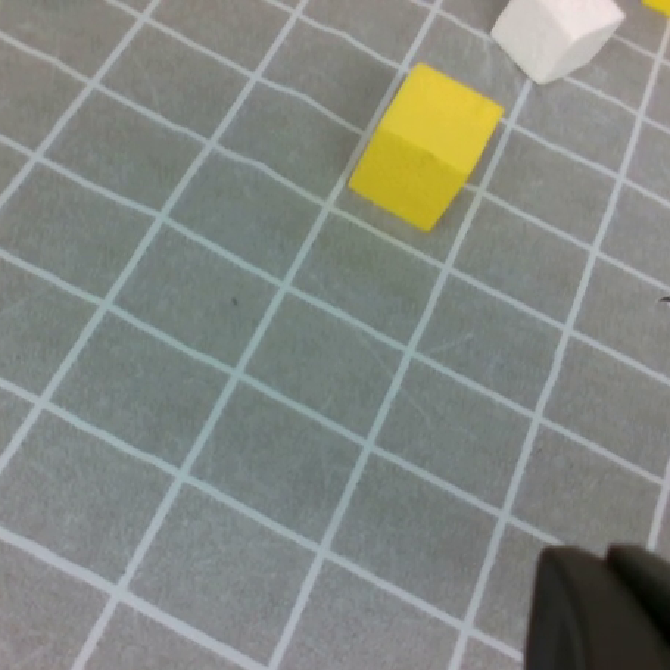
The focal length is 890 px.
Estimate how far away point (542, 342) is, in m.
0.33
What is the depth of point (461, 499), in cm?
29.2
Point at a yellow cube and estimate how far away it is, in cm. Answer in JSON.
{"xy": [430, 139], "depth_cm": 30.6}
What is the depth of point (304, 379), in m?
0.30
